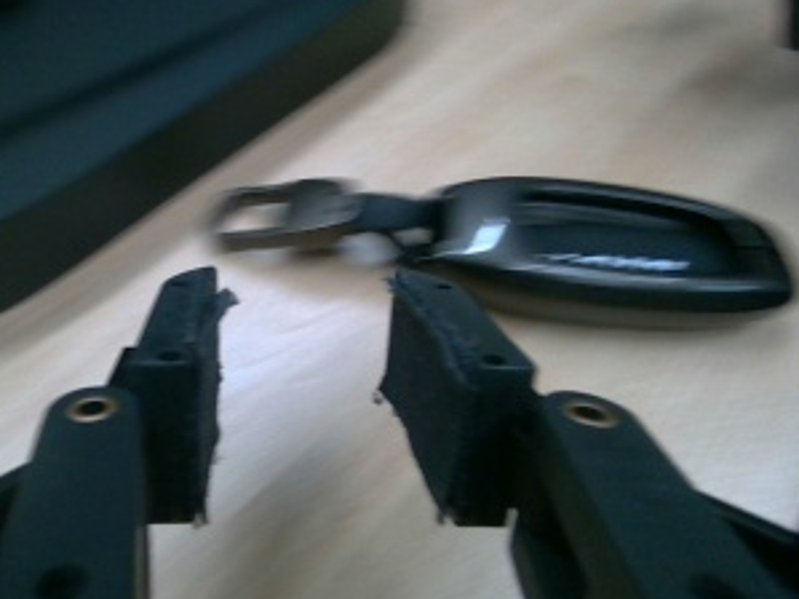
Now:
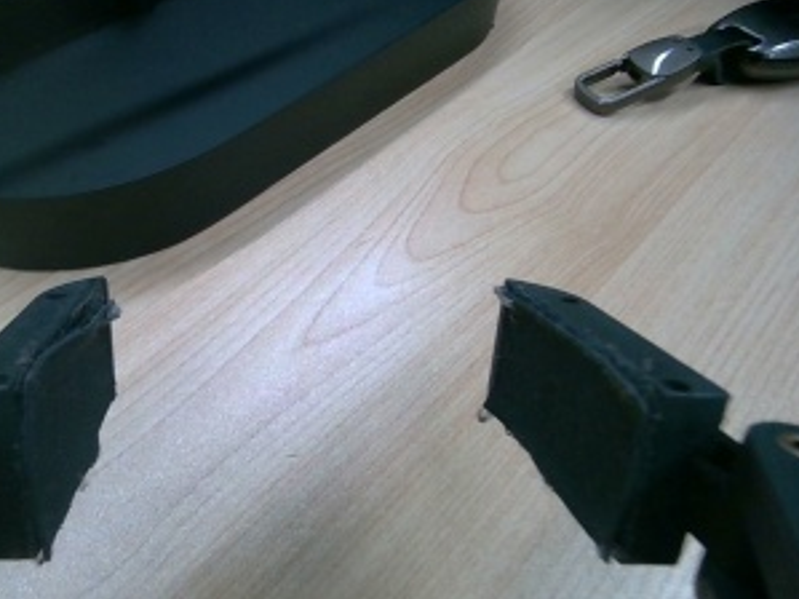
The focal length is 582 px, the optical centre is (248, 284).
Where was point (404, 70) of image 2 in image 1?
[297, 85]
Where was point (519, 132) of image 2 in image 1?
[427, 158]
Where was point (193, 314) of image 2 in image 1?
[20, 403]
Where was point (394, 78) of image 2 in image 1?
[284, 95]
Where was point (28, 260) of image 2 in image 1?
out of view
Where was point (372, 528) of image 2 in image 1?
out of view
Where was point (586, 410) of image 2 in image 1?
on the gripper
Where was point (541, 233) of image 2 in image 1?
hidden
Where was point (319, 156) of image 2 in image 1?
[195, 190]
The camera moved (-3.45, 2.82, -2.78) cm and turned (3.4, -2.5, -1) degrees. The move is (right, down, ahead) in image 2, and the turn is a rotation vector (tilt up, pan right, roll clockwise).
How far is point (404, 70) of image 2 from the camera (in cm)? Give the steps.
Match in image 1: (297, 85)
Lens distortion: small
Without the rotation = (297, 85) rotated by (-3.4, 2.5, 1) degrees = (325, 123)
Disparity in x = 325 − 404 = -79 px
Pixels from centre = 325 − 248 = 77 px
Depth = (focal length × move right − pixels from centre × move ahead) / disparity = (582 × (-3.45) − 77 × (-2.78)) / (-79) = (-2007.9 − (-214.06)) / (-79) = -1793.84 / (-79) = 22.7 cm
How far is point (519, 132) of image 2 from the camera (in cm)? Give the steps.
Match in image 1: (427, 158)
Lens distortion: small
Without the rotation = (427, 158) rotated by (-3.4, 2.5, 1) degrees = (455, 196)
Disparity in x = 455 − 519 = -64 px
Pixels from centre = 455 − 248 = 207 px
Depth = (focal length × move right − pixels from centre × move ahead) / disparity = (582 × (-3.45) − 207 × (-2.78)) / (-64) = (-2007.9 − (-575.46)) / (-64) = -1432.44 / (-64) = 22.4 cm
